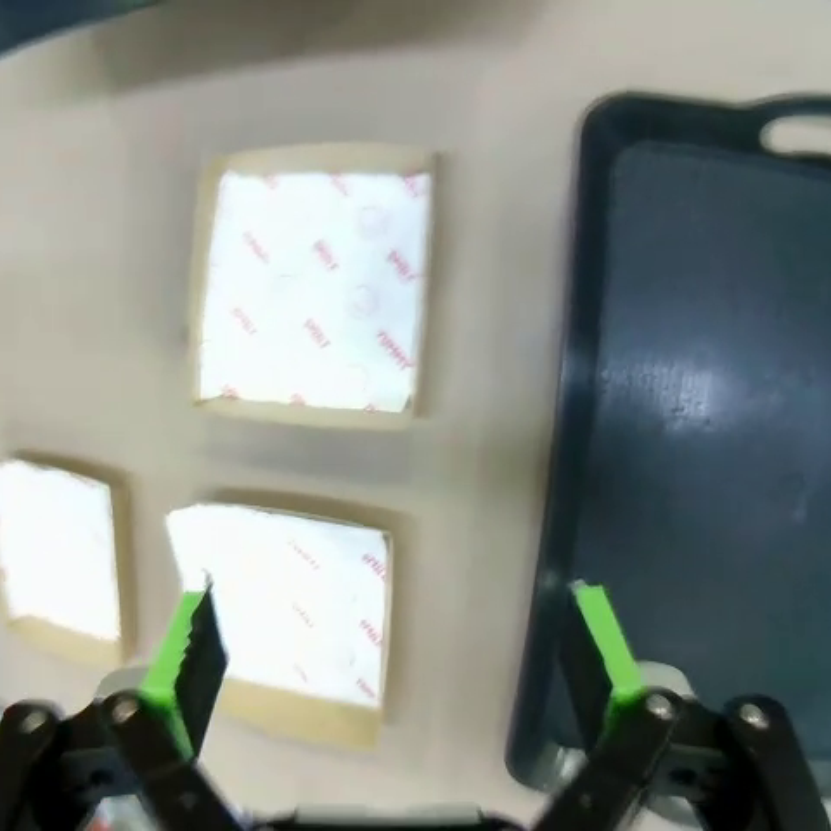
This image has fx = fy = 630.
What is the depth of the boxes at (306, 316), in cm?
36.6
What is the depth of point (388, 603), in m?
0.359
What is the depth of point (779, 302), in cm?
27.4
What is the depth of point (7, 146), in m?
0.403
